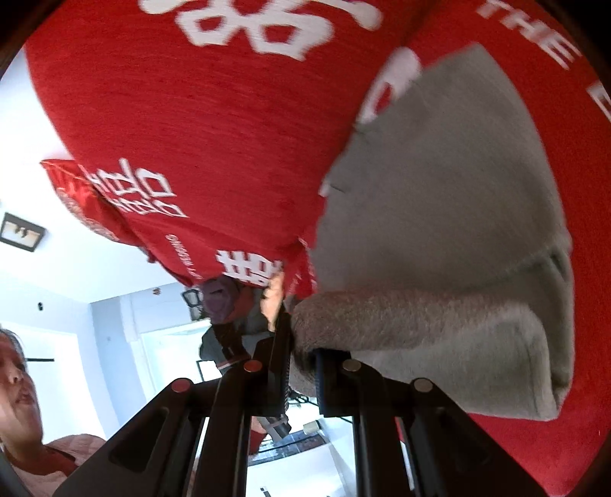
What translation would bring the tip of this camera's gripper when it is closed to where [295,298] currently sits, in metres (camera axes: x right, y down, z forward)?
(-0.013, 0.105, 0.723)

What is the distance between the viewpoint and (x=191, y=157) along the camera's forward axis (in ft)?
1.03

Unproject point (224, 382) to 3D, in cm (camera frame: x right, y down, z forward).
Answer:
(-2.5, 4.0, 6.8)

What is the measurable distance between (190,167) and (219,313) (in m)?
0.94

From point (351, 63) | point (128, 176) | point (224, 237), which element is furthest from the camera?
point (224, 237)

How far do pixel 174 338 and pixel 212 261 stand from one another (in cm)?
287.0

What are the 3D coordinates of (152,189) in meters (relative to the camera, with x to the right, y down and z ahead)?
(-0.297, -0.142, 0.396)

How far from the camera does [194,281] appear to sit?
3.722 ft

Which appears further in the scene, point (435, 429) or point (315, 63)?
point (315, 63)

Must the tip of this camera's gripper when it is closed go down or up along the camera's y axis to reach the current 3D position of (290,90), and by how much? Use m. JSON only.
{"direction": "up", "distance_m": 0.229}

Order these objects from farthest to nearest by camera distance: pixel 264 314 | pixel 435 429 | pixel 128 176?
pixel 264 314, pixel 128 176, pixel 435 429

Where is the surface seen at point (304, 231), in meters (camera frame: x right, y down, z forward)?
(0.017, -0.074, 0.612)

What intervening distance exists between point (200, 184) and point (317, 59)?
0.29m

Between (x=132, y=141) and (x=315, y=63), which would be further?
(x=132, y=141)

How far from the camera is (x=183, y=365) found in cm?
295.1

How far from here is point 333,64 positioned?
7.33 inches

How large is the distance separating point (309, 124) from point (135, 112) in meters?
0.24

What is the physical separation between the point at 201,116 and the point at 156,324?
11.159 ft

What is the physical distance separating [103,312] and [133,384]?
1.11 m

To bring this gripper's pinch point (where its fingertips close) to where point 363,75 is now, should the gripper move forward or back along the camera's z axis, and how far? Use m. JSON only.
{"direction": "forward", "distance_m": 0.070}

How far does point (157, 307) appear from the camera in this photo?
291.8 cm

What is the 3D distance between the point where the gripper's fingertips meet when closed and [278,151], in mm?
272

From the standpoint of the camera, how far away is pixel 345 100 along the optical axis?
237mm

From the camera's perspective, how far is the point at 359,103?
9.47 inches

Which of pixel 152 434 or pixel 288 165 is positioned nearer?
pixel 152 434

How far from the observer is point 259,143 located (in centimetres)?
29.7

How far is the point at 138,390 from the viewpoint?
2334mm
